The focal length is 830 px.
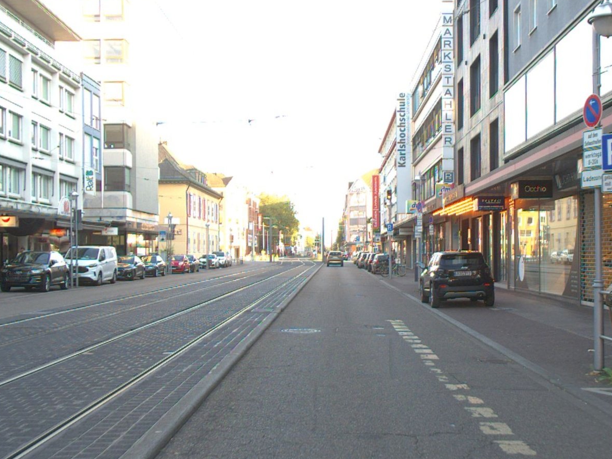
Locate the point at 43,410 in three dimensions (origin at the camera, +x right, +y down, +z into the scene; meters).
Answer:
(-2.44, 1.60, 7.87)

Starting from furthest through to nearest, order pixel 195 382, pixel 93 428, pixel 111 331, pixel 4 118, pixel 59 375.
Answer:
pixel 4 118 > pixel 111 331 > pixel 59 375 > pixel 195 382 > pixel 93 428

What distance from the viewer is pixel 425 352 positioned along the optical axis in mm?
12848

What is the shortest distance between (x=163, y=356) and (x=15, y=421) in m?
4.51

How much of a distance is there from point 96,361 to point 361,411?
468 cm

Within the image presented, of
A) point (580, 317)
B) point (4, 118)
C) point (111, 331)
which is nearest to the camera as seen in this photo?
point (111, 331)

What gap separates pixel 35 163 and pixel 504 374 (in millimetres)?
41001

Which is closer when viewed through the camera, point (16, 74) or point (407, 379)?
point (407, 379)

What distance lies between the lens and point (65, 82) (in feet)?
173

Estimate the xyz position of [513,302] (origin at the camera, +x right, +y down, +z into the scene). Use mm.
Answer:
(6052, 2021, 24019)

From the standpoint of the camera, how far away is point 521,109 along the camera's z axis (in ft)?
95.4

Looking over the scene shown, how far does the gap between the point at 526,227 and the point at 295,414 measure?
81.2ft

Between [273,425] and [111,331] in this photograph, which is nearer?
[273,425]

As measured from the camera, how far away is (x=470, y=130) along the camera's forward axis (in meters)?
39.9

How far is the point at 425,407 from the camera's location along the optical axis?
830cm

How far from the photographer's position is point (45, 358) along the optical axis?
11610 millimetres

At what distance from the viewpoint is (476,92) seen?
1572 inches

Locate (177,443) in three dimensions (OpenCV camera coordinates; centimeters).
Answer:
(-103, 162, 667)

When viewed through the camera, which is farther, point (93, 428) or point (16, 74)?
point (16, 74)

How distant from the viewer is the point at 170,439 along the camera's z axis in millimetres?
6687

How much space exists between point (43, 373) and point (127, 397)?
2324 millimetres

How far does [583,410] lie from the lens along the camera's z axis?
8155mm

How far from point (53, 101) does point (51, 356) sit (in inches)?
1614
